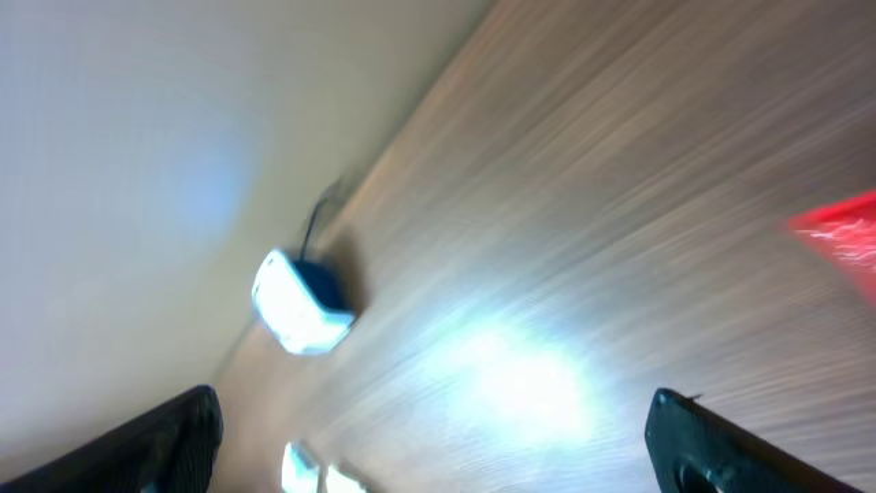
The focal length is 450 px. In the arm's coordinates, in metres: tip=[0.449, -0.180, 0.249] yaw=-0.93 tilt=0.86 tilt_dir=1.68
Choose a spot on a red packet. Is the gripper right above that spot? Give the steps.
Red packet: pixel (838, 226)
Going straight down, the gripper lands at: (725, 294)
Error right in the image ≈ 0.051 m
Error up in the image ≈ 0.043 m
Image right, in the arm's axes = (cos(yaw), sin(yaw)) = (cos(-0.93), sin(-0.93)) = (0.598, -0.802)
Image up, in the arm's axes = (-sin(yaw), cos(yaw)) = (0.802, 0.598)
Move = error right · image right + error up · image up = 0.051 · (0.598, -0.802) + 0.043 · (0.802, 0.598) = (0.065, -0.015) m
Goal = tip + move = (0.449, -0.180) + (0.065, -0.015) = (0.514, -0.195) m
Distance to move = √(0.065² + (-0.015)²) = 0.067 m
Lined up (within 0.02 m)? 0.067 ≥ 0.02, so no
